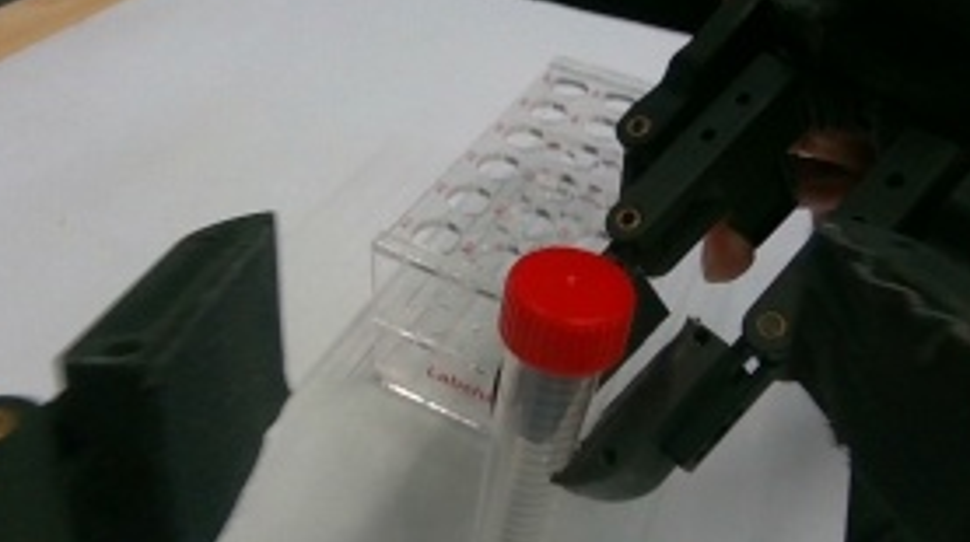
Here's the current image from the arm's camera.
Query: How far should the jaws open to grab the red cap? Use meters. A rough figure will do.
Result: About 0.02 m.
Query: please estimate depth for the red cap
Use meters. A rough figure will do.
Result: About 0.12 m.
